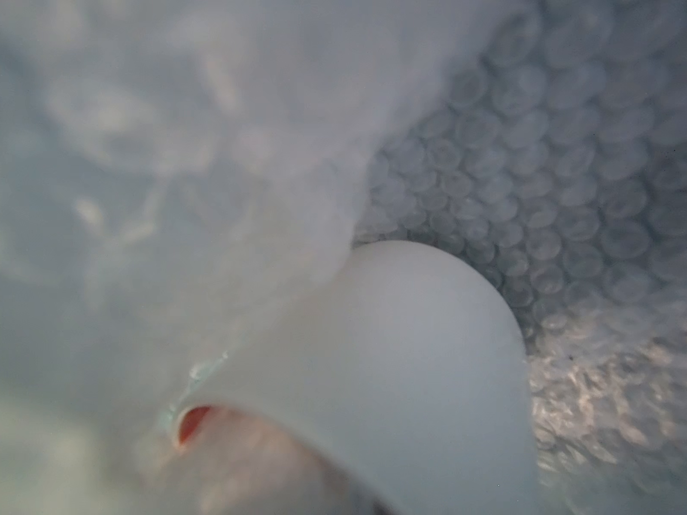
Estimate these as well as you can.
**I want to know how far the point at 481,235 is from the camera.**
3.8 in

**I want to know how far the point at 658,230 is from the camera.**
3.1 in

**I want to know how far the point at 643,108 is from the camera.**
2.8 in

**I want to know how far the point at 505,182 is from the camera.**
3.5 in

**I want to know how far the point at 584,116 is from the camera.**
3.1 in

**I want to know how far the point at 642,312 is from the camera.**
3.4 in

